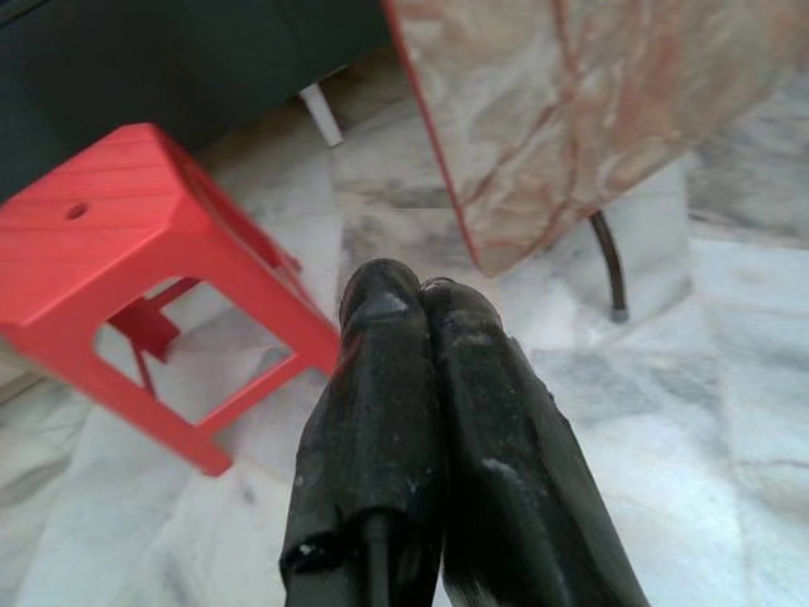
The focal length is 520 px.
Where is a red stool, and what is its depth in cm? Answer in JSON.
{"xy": [125, 240], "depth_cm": 58.7}
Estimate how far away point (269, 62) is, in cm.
95.3
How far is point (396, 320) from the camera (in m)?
0.072
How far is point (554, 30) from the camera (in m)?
0.450
